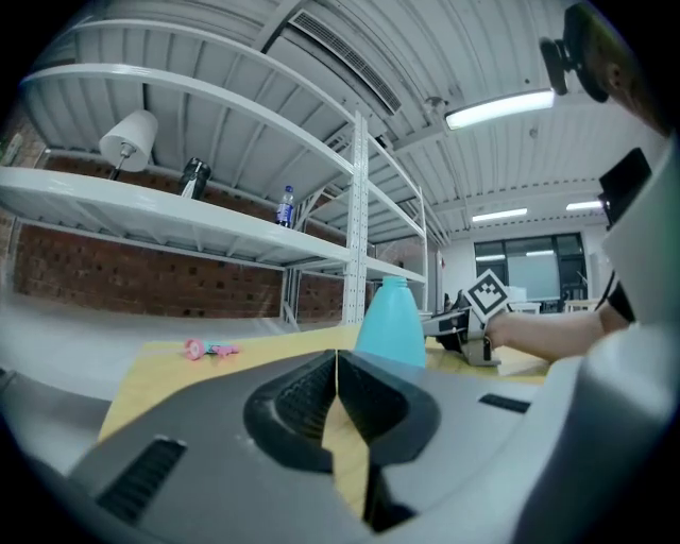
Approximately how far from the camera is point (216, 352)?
0.202m

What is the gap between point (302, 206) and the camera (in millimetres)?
1023

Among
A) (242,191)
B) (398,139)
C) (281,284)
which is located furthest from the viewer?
(398,139)

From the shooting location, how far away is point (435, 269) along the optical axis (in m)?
1.992

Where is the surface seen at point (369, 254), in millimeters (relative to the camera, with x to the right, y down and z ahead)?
(341, -192, 1806)

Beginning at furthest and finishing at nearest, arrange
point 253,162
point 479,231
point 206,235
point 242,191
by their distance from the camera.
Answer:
point 479,231
point 242,191
point 253,162
point 206,235

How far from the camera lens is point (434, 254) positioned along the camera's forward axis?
203.0 centimetres

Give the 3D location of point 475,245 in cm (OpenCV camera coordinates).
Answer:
(404.3, -75.2, 390.5)

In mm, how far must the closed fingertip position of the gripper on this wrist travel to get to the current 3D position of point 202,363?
221

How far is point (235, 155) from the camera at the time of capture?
1.895 feet

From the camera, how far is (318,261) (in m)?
0.747

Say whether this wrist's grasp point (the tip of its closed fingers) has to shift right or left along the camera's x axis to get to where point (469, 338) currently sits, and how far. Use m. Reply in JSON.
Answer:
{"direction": "right", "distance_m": 0.198}

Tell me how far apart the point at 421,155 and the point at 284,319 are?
266.1cm

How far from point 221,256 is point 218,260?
7.2 cm

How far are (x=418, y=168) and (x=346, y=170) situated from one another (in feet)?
7.360

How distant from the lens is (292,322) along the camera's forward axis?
88.1 cm

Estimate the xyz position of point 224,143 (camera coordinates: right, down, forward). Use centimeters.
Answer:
(-49.8, -55.5, 49.8)

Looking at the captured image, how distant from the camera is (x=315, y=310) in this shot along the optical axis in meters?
1.271

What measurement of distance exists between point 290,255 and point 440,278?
2.127m

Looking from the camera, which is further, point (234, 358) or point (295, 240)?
point (295, 240)

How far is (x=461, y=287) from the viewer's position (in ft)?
13.002

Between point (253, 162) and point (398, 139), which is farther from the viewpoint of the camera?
point (398, 139)

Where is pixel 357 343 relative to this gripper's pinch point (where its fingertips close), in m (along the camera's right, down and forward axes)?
(0.010, 0.018, 0.039)

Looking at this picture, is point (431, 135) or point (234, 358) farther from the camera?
point (431, 135)

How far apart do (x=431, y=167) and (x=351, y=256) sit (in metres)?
2.550

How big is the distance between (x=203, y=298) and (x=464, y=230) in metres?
5.643

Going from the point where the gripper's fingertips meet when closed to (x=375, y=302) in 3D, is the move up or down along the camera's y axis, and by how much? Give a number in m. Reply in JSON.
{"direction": "up", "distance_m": 0.023}
